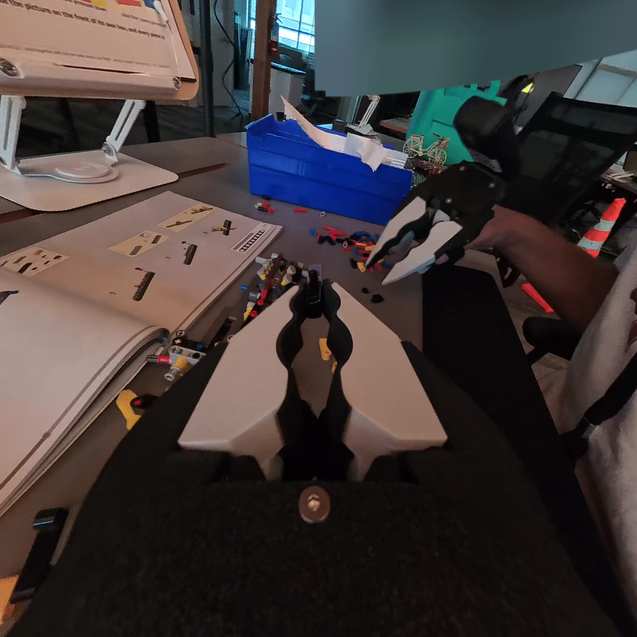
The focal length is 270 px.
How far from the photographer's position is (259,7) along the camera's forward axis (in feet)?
10.49

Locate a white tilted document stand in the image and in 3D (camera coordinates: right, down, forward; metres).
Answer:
(86, 172), at (-0.342, -0.215, 0.394)

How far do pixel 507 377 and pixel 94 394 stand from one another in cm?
31.6

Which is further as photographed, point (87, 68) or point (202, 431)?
point (87, 68)

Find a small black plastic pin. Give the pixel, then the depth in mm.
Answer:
(313, 293), 134 mm

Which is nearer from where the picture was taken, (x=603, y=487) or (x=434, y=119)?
(x=603, y=487)

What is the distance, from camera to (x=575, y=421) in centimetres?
25.1

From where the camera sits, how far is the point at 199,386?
79 millimetres

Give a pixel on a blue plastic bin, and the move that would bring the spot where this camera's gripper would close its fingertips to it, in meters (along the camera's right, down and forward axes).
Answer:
(324, 179), offset (0.010, -0.225, 0.307)

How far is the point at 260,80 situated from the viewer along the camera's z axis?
3.61 m

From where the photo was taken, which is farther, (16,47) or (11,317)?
(16,47)

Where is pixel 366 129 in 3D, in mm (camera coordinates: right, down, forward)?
(229, -912, 1288)

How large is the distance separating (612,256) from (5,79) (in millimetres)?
4428

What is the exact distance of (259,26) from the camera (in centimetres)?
329.1

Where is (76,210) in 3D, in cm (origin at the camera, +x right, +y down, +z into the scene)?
(-30.4, -13.6, 33.6)

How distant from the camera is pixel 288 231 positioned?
1.366ft

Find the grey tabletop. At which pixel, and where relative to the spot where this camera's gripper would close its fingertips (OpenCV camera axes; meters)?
(220,179), offset (-0.188, -0.254, 0.363)

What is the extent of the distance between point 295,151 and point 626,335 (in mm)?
464

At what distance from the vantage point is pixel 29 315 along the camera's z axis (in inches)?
7.12

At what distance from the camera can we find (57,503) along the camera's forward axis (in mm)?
140

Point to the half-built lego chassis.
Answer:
(272, 279)

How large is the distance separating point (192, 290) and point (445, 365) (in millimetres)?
256
